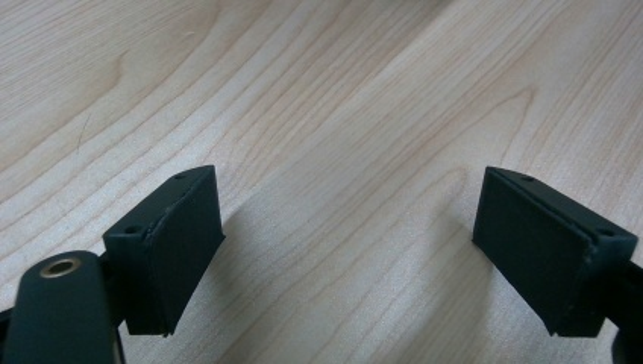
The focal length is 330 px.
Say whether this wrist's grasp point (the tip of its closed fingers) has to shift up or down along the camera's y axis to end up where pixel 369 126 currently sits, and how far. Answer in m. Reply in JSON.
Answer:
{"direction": "up", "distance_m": 0.028}

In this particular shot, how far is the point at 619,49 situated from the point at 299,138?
141 mm

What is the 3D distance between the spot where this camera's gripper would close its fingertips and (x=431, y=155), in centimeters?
3.4

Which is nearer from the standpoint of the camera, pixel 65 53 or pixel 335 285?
pixel 335 285

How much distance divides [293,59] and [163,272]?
0.099m

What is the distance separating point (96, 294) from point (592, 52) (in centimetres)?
18.8

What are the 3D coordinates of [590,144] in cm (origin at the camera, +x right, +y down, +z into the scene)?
(9.7, -1.4, 11.8)

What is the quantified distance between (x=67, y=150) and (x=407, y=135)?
0.396 ft

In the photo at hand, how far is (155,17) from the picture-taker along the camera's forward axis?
14.5 centimetres

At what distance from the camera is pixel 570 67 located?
0.134 metres

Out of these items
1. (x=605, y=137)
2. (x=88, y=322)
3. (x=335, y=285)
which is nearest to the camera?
(x=88, y=322)

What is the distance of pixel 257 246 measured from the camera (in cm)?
10.1

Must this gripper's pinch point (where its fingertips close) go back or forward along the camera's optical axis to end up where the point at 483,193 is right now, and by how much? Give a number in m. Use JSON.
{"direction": "back", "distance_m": 0.026}

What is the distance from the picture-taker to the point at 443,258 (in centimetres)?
10.0

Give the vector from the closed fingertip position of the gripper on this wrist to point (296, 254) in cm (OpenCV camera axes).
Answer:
(-1.7, 1.4, -1.3)

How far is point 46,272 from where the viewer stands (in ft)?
0.196

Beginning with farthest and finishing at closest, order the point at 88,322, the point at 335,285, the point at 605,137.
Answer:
1. the point at 605,137
2. the point at 335,285
3. the point at 88,322

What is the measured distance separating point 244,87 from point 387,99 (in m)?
0.055

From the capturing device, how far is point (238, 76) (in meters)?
0.130

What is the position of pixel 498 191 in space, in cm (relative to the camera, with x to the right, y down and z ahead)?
(4.4, 0.2, 8.2)

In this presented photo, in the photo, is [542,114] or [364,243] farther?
[542,114]

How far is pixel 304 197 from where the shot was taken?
108mm

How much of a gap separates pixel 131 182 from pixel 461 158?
11.3 centimetres

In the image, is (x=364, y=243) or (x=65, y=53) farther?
(x=65, y=53)

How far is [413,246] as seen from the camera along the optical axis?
0.333ft

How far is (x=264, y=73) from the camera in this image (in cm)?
13.1

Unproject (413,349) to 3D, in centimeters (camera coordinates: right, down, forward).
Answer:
(2.5, 4.6, 8.9)
